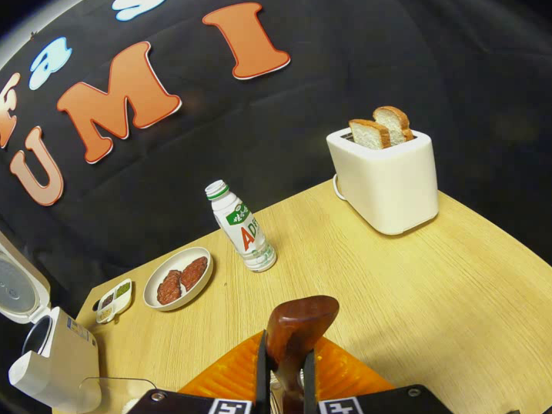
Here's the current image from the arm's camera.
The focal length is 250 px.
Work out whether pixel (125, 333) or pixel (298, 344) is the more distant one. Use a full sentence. Looking at pixel (125, 333) and pixel (298, 344), the one further back is pixel (125, 333).
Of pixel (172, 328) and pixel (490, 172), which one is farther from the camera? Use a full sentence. Of pixel (490, 172) and pixel (172, 328), the one sitting further away is pixel (490, 172).
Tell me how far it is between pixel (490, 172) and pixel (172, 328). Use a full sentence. Between pixel (490, 172) and pixel (172, 328), the distance is 100.4 centimetres.
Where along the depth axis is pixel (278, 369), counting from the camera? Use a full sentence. The distance from the camera to pixel (278, 369) is 10.2 centimetres.
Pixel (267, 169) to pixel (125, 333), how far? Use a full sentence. The real-world distance between pixel (267, 169) and pixel (125, 333) is approximately 62.5 centimetres.
